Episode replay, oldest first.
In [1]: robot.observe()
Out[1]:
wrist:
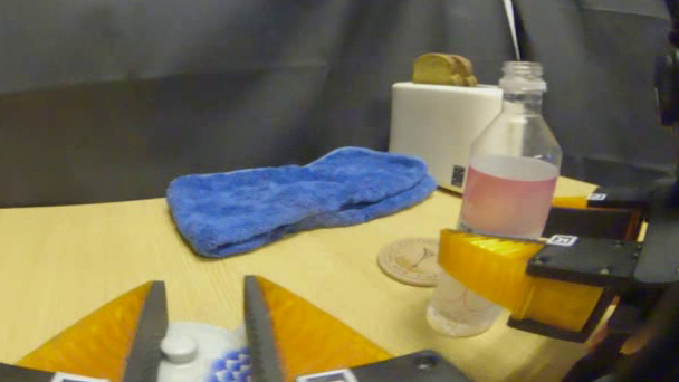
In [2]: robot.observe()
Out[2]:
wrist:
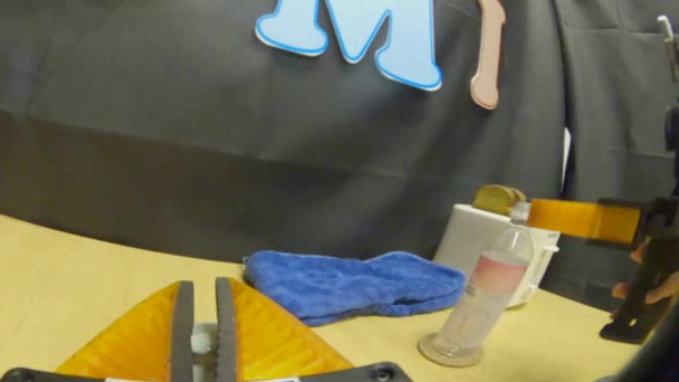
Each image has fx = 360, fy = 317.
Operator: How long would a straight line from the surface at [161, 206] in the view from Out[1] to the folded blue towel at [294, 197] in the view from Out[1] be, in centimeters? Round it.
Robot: 20 cm
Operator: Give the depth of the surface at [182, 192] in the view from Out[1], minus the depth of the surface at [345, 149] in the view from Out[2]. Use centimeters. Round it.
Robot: -17 cm
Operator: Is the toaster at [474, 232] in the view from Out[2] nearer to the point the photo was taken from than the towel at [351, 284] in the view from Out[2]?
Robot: nope
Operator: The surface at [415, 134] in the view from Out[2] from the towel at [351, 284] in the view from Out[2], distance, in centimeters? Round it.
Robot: 33 cm
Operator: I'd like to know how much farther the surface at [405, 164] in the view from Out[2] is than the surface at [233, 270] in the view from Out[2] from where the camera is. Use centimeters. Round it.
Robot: 14 cm
